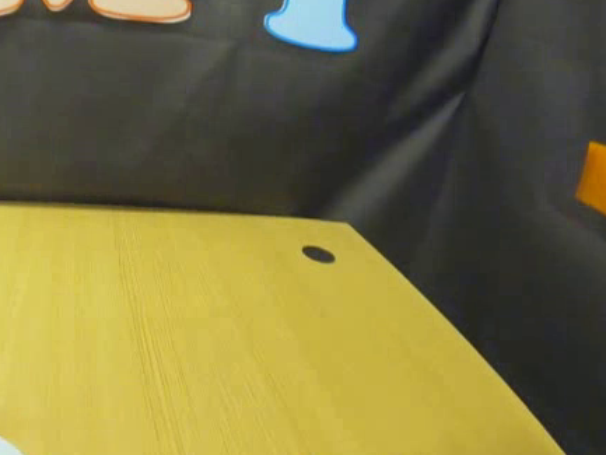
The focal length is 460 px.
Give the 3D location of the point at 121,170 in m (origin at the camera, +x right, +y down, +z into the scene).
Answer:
(-0.264, -0.104, 0.623)

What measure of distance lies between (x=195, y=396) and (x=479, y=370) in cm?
37.4

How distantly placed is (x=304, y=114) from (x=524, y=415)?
594 mm

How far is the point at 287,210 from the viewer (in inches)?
31.52

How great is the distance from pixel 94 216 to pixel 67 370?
13.30 inches

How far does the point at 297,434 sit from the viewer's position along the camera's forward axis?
0.342m

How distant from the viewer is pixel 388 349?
50.8cm

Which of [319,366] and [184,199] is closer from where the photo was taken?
[319,366]

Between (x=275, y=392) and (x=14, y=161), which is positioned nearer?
(x=275, y=392)

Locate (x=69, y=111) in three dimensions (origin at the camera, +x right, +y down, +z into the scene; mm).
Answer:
(-307, -195, 541)

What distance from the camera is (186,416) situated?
0.321 metres

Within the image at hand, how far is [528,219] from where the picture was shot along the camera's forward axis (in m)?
0.836

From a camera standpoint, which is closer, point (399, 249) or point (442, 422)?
point (442, 422)

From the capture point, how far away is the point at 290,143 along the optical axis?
0.740 m

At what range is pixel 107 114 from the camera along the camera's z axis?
0.571 m

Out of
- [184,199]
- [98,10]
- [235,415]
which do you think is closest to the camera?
[235,415]

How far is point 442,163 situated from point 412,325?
410 mm

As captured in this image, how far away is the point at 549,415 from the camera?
758 mm

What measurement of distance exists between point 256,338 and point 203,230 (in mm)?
261

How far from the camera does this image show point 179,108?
0.621 meters

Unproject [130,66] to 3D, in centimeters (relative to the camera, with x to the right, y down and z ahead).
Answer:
(-21.9, -26.2, 55.3)

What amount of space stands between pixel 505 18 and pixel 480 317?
73.1 centimetres

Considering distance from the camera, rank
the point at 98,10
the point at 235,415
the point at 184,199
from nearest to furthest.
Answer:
1. the point at 235,415
2. the point at 98,10
3. the point at 184,199
